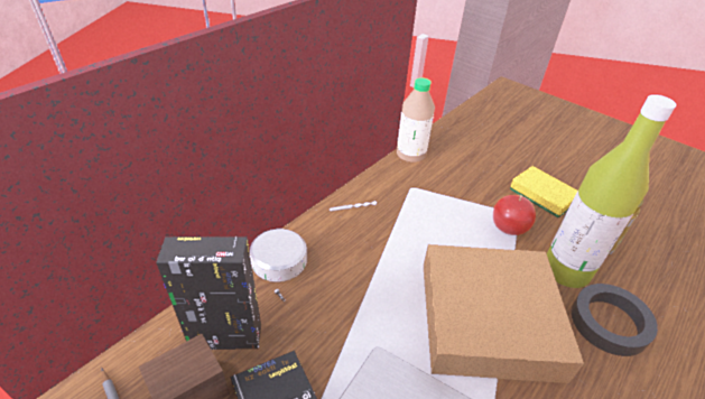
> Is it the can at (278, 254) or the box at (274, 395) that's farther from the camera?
can
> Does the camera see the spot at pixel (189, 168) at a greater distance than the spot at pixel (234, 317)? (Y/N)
Y
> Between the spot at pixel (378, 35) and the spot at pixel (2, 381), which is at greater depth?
spot at pixel (378, 35)
